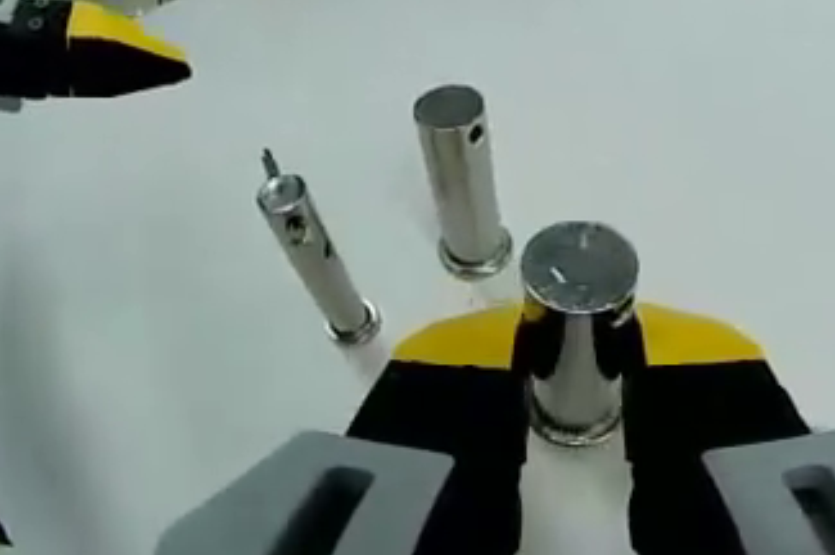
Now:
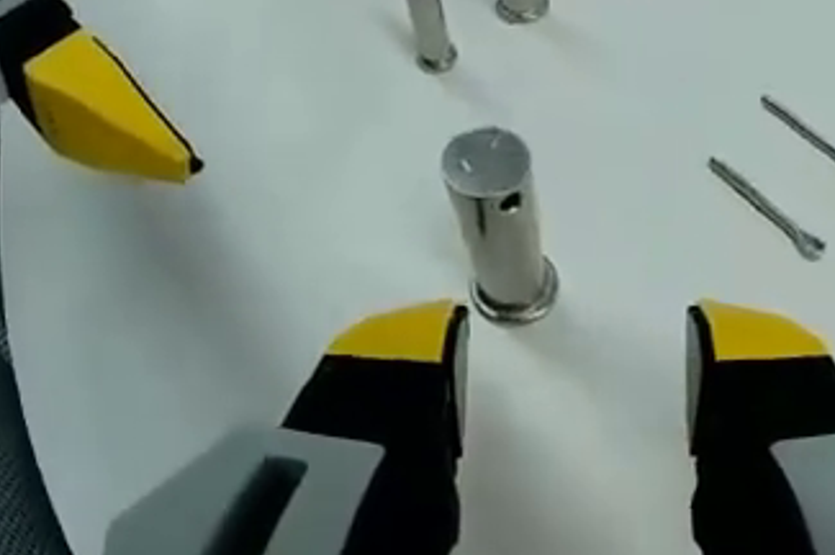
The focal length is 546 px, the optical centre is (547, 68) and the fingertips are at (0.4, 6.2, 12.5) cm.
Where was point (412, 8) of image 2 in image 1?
[306, 280]
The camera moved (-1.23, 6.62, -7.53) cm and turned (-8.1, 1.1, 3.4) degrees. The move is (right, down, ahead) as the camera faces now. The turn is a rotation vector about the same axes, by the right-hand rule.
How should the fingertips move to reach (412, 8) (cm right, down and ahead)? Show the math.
In image 1: (306, 280)
Lens distortion: too large to triangulate
Depth ≈ 21.3 cm
Right of the camera = (x - centre x) * depth / focal length = (412 - 547) * 21.3 / 546 = -5.3 cm
Down from the camera = (y - centre y) * depth / focal length = (8 - 68) * 21.3 / 546 = -2.3 cm
Offset = (right, down, depth) - fingertips = (-5.3, -2.3, 21.3) - (0.4, 6.2, 12.5) = (-5.7, -8.5, 8.8) cm
Between the fingers? no
